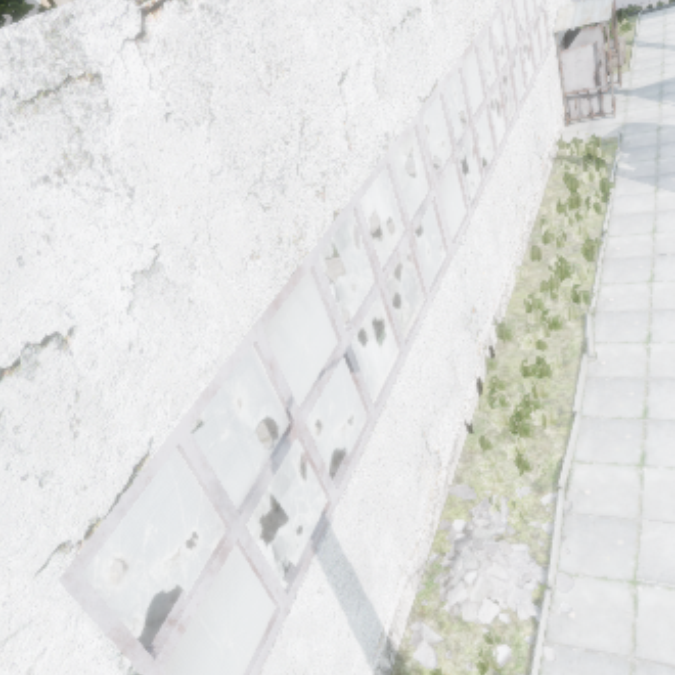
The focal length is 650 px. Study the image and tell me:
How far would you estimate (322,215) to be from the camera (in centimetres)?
706

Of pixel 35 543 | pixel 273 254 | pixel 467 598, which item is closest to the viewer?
pixel 35 543

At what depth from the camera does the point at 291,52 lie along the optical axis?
21.6ft

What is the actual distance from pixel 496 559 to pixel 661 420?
11.9 ft

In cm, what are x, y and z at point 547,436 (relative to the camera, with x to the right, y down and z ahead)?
(346, 163, 1073)

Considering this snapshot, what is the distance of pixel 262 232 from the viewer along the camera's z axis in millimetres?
6075

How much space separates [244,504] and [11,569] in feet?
7.58

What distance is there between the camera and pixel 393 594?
8.47m

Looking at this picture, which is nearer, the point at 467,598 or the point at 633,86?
the point at 467,598

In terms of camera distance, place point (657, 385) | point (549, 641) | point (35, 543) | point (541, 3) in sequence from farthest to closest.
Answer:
point (541, 3) → point (657, 385) → point (549, 641) → point (35, 543)

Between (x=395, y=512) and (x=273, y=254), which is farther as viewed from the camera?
(x=395, y=512)

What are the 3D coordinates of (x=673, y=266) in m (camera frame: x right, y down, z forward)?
(6.91, -1.45, 13.36)

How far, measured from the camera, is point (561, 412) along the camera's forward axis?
11074mm

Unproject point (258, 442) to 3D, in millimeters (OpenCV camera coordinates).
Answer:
(-1535, 2054, 12804)

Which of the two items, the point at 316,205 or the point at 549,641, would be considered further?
the point at 549,641

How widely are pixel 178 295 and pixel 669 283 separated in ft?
36.7

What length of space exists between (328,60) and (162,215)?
11.1ft

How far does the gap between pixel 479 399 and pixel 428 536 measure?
3.00 meters

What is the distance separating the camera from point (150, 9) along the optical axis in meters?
4.87

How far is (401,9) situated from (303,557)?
7.39 meters

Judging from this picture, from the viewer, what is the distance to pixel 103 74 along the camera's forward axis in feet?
14.6

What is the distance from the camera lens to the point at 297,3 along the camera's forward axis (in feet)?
22.0

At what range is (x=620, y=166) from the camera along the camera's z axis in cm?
1771
